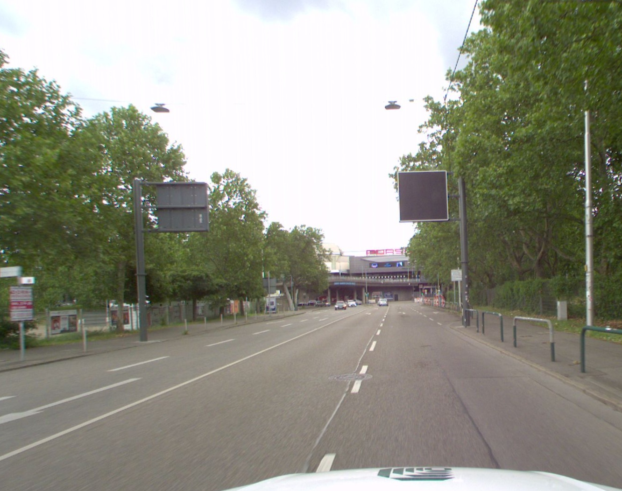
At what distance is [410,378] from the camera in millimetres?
8257

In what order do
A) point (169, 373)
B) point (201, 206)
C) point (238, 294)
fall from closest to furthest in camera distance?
point (169, 373) < point (201, 206) < point (238, 294)

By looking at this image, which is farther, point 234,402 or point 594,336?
point 594,336

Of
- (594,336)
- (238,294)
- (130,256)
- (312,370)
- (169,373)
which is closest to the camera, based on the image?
(312,370)

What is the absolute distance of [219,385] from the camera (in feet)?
29.8

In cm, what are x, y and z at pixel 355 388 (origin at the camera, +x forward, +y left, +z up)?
(767, -78, -244)

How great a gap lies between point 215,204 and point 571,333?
3558 cm

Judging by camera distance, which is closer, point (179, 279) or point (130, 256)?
point (130, 256)

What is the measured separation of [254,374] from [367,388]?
3.33 meters

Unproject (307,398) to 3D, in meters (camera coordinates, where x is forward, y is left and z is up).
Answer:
(7.09, 0.03, -2.38)

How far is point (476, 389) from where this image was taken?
22.9 ft

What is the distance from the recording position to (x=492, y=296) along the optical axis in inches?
1765

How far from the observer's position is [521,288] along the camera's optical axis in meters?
27.3

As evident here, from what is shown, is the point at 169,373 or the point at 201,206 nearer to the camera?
the point at 169,373

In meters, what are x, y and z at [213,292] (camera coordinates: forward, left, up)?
(40.86, 7.78, -4.06)

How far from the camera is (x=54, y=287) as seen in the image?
85.3 m

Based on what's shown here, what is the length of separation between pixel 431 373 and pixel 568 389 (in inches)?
111

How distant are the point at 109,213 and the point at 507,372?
63.6 feet

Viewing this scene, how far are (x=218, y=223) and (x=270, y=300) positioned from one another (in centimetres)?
1255

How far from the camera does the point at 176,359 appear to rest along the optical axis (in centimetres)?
1442

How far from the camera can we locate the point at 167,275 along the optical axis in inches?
1496

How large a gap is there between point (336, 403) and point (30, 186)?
14.8m

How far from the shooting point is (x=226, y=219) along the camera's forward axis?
147ft
